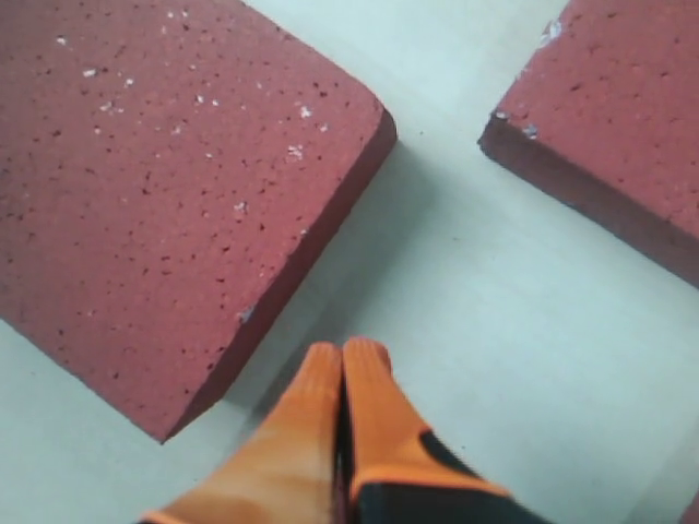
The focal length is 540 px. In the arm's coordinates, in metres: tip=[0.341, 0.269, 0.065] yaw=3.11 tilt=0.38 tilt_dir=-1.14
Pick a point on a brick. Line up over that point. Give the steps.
Brick: at (188, 153)
Going straight down, the gripper lands at: (382, 321)
Gap right in the image ≈ -0.055 m
Gap up in the image ≈ 0.056 m
Image right, in the arm's axes = (cos(yaw), sin(yaw)) = (cos(3.11), sin(3.11)) = (-1.000, 0.032)
Image up, in the arm's axes = (-sin(yaw), cos(yaw)) = (-0.032, -1.000)
Move = gap right × image right + gap up × image up = -0.055 × (-1.000, 0.032) + 0.056 × (-0.032, -1.000) = (0.053, -0.058) m
Goal = tip + move = (0.341, 0.269) + (0.053, -0.058) = (0.394, 0.211) m
Distance to move = √(0.053² + (-0.058)²) = 0.079 m
Lined up to begin with (within 0.02 m)? 0.079 ≥ 0.02, so no
